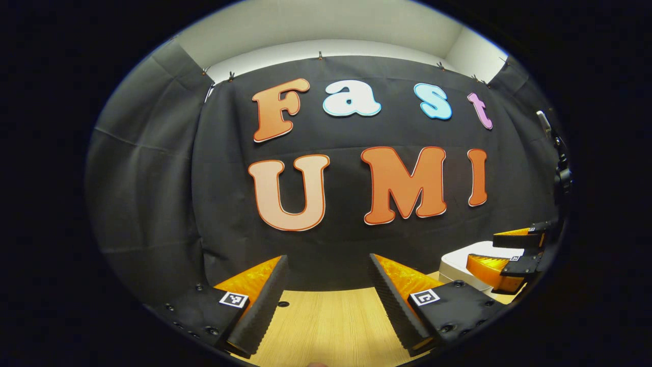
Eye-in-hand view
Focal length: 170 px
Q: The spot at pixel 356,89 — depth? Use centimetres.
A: 56.6 cm.
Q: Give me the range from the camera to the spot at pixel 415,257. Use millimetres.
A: 530 mm.
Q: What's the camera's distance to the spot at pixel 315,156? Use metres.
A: 0.557 m.
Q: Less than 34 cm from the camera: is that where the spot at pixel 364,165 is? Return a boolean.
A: False
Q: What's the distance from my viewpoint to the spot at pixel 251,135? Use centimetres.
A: 57.8 cm.
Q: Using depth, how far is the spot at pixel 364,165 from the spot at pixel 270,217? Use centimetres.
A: 39.6 cm.
